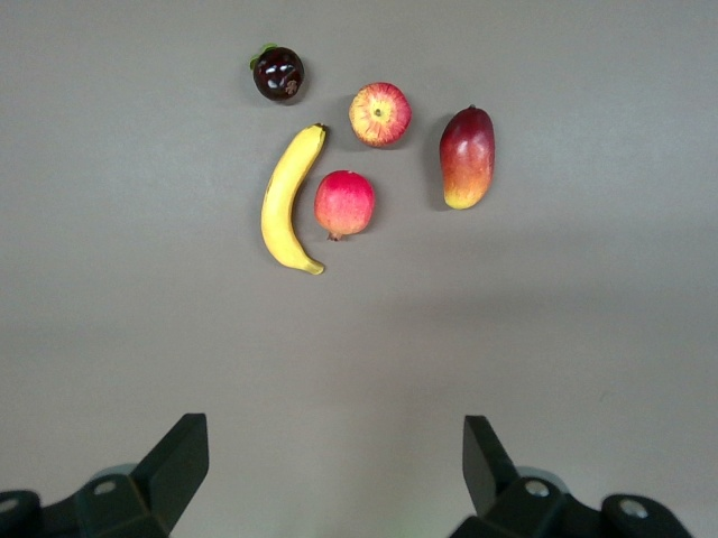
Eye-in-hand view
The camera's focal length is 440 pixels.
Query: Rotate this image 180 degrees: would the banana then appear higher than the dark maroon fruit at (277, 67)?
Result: yes
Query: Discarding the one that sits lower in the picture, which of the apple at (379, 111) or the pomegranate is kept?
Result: the apple
